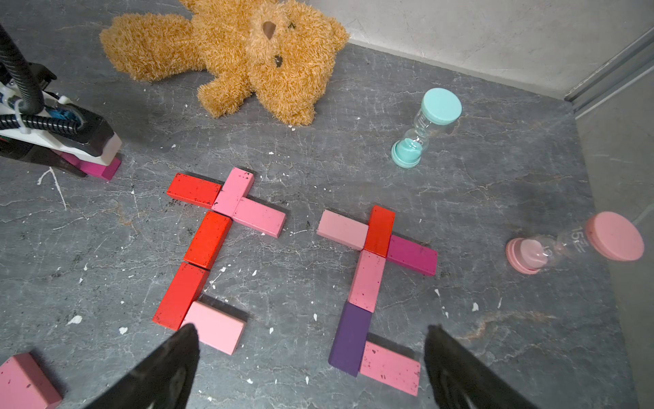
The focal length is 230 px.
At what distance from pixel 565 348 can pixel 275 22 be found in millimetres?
495

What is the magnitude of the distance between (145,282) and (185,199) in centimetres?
9.7

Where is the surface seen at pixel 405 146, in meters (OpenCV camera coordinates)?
(0.128, -0.078, 0.324)

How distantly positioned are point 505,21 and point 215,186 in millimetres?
517

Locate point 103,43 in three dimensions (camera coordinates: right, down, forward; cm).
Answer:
(-27.1, -19.4, 29.3)

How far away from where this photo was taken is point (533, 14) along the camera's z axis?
1.179 feet

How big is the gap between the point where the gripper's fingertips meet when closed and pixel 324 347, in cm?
18.3

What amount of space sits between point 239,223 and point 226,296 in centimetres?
8.1

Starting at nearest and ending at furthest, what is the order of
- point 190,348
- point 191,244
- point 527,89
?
point 190,348 < point 191,244 < point 527,89

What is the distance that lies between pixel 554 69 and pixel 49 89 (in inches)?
33.02

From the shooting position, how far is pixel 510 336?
0.269m

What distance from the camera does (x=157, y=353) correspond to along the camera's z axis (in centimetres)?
7.6

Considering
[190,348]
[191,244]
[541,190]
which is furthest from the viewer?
[541,190]

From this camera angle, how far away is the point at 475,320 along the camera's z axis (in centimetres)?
27.2

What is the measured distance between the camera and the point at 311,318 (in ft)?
0.855

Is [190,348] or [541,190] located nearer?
[190,348]

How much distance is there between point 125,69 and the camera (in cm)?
31.1

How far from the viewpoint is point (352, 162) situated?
0.338 m

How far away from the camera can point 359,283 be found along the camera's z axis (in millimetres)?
263

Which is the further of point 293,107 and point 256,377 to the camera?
point 293,107

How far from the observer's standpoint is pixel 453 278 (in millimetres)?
288

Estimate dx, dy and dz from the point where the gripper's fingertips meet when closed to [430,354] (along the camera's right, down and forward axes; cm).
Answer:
(4.5, 0.4, -0.5)

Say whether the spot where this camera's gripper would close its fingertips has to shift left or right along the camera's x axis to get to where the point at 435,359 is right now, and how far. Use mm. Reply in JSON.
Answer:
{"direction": "right", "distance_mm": 45}

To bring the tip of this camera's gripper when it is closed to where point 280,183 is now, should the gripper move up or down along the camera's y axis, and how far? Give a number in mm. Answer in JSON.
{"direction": "up", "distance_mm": 79}

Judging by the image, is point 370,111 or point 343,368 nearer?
point 343,368

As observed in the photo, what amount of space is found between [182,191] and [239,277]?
125mm

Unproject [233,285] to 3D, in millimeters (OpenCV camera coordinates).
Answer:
(-95, 87, 267)
